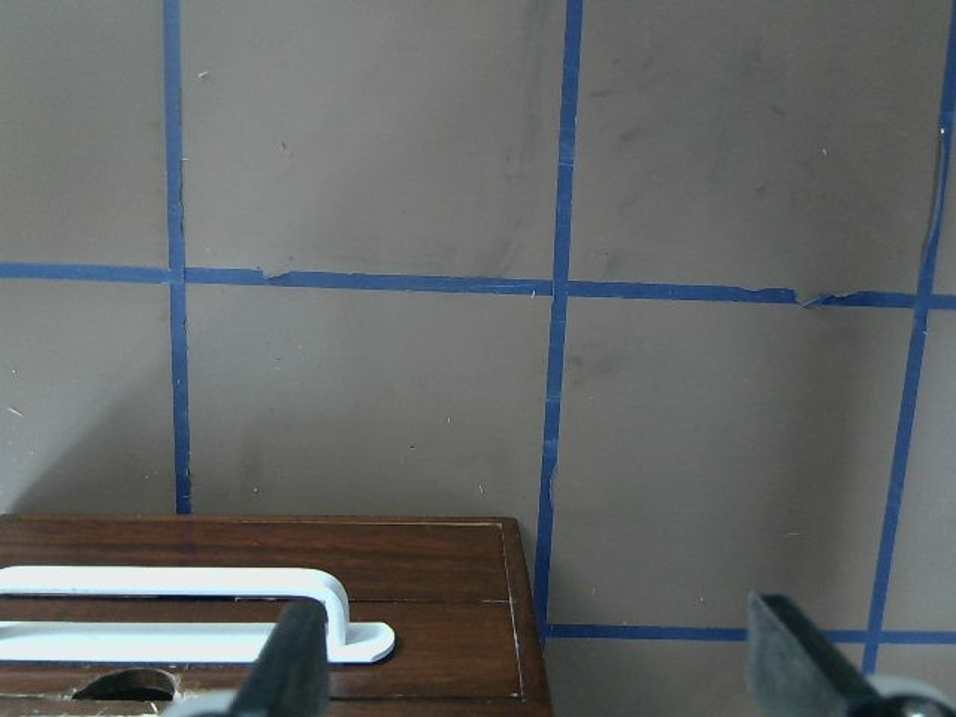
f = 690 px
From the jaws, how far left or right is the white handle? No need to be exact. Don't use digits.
left by two hundred fourteen millimetres
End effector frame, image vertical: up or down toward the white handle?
down
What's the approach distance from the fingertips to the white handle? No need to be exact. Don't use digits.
one hundred thirty-two millimetres
